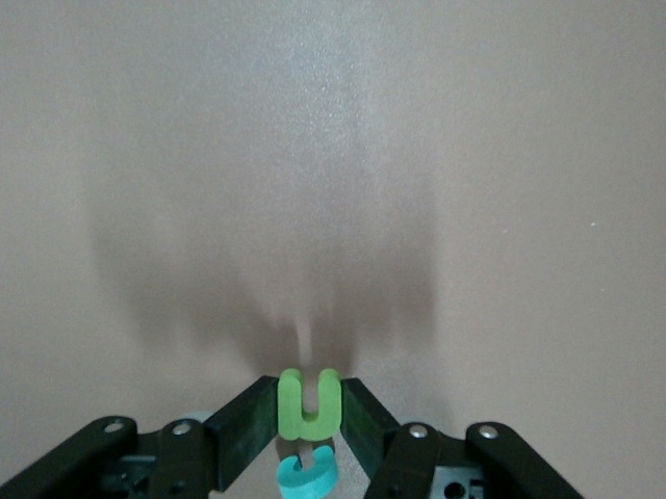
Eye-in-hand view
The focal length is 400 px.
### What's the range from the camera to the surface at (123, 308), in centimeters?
16.3 centimeters

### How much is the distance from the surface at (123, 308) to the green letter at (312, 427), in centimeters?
9.0 centimeters

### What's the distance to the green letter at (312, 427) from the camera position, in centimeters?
14.7 centimeters

